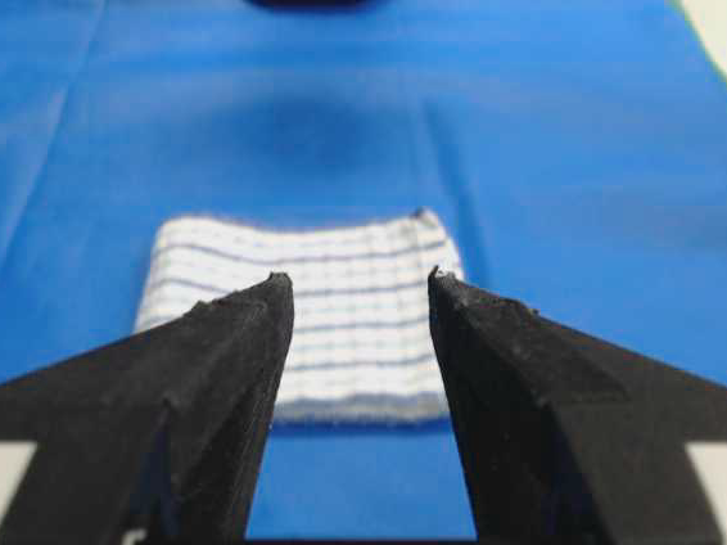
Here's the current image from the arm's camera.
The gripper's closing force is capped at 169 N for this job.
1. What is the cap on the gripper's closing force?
The closing force is capped at 169 N.
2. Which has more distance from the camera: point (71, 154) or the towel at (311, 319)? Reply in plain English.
When the towel at (311, 319) and point (71, 154) are compared by camera distance, the farther is point (71, 154).
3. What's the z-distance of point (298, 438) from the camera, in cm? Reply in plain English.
In this image, the depth of point (298, 438) is roughly 40 cm.
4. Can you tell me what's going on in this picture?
Two dark gripper fingers are open in front of a folded white cloth with dark stripes, which is lying on a blue covering.
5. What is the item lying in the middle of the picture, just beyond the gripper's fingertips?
A folded striped cloth
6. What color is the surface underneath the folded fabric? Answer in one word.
Blue
